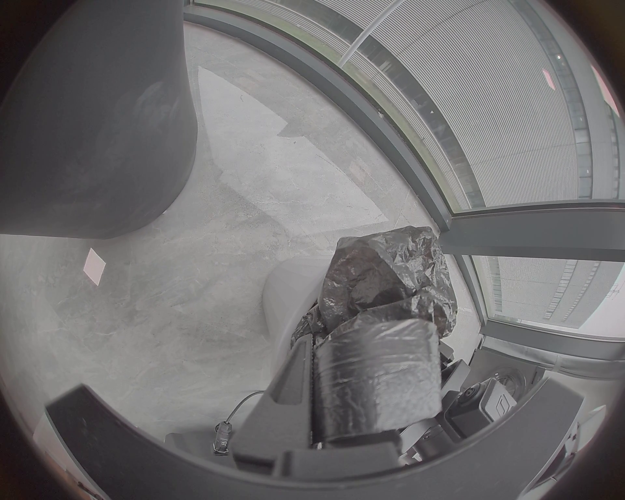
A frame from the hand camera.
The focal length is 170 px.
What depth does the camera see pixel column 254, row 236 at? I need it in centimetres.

32.5

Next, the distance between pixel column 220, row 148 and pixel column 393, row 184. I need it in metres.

0.473

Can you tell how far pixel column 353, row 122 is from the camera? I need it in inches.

16.1

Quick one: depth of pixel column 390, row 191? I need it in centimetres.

46.6

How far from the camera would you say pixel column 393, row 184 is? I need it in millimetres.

472

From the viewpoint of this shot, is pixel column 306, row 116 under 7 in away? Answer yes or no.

No.

